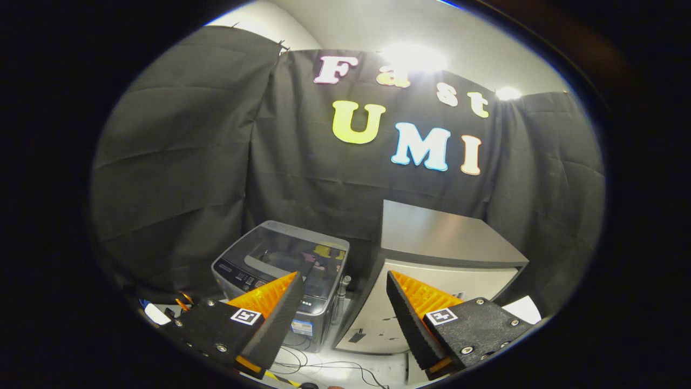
Prompt: How far from the washer located at [280, 270] is the spot at pixel [274, 188]? In metres, please. Just the number.
Response: 0.583

Prompt: How far away does the spot at pixel [362, 245] sit from the point where this was shot? In metres, please. Just the number.
Response: 0.980

Prompt: From the camera's point of view, is the washer located at [280, 270] or the spot at pixel [274, 188] farther away?
Response: spot at pixel [274, 188]

Prompt: what is distance of the spot at pixel [278, 135] to the camera
In metres, please. Just the number.
Response: 0.837

Prompt: the spot at pixel [439, 111] vs the spot at pixel [216, 172], which is further away
Response: spot at pixel [439, 111]

Prompt: I'd like the distance from the camera to the spot at pixel [442, 133]. In metres, please. Just the number.
Response: 0.848

Prompt: Distance from camera to the spot at pixel [319, 170]: does it exceed 0.4 metres?
Response: Yes

